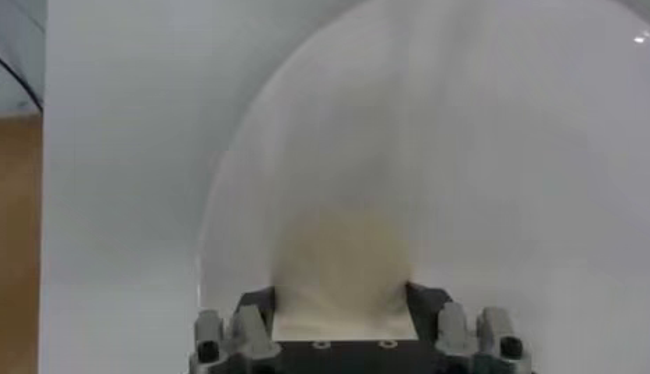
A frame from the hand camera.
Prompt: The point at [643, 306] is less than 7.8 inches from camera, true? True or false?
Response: false

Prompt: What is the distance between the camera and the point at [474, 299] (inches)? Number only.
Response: 10.3

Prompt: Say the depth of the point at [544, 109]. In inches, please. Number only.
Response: 10.0

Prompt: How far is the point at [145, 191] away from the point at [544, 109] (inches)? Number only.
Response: 8.7

